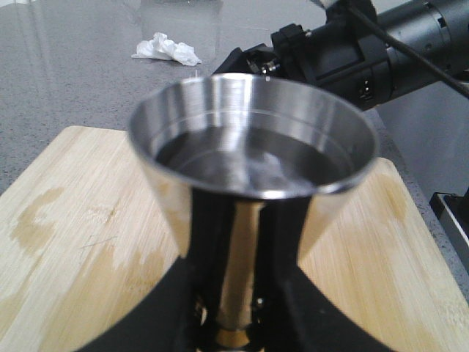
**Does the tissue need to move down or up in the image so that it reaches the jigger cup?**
Down

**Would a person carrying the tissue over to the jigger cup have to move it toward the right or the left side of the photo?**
Right

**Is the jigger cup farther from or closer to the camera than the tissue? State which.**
Closer

